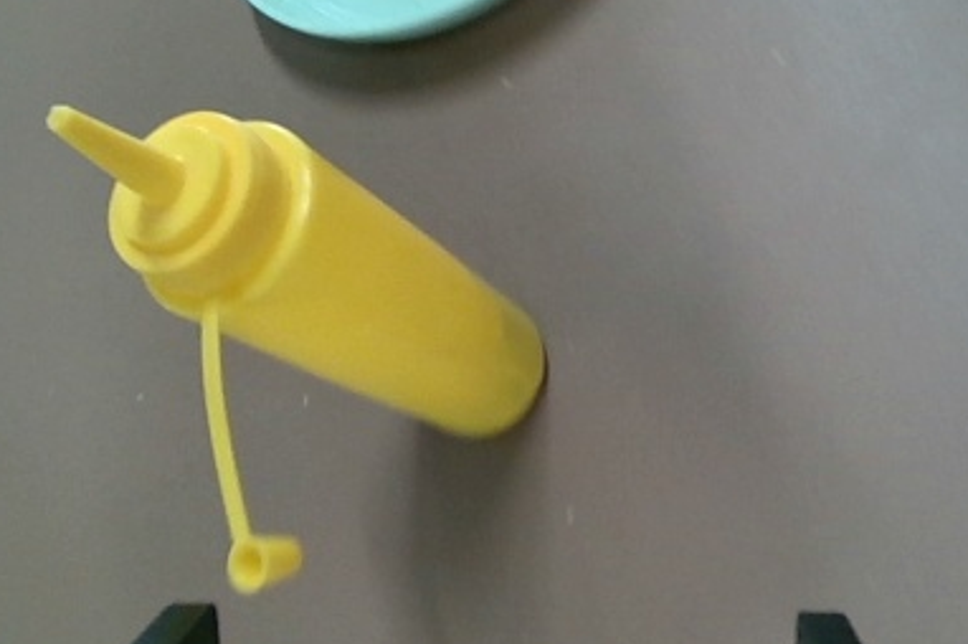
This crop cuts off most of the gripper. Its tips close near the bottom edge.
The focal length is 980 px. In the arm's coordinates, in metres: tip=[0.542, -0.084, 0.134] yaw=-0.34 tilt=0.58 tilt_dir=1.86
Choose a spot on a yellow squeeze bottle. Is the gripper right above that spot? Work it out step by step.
Yellow squeeze bottle: pixel (247, 231)
Going straight down, the gripper lands at: (709, 629)
Error right in the picture ≈ -0.055 m
Error up in the picture ≈ 0.077 m
Picture right, in the arm's axes = (cos(yaw), sin(yaw)) = (cos(-0.34), sin(-0.34)) = (0.943, -0.333)
Picture up, in the arm's axes = (-sin(yaw), cos(yaw)) = (0.333, 0.943)
Move = error right × picture right + error up × picture up = -0.055 × (0.943, -0.333) + 0.077 × (0.333, 0.943) = (-0.026, 0.091) m
Target = tip + move = (0.542, -0.084) + (-0.026, 0.091) = (0.516, 0.007) m
Length of the move = √((-0.026)² + 0.091²) = 0.095 m
Lined up (within 0.02 m)? 0.095 ≥ 0.02, so no
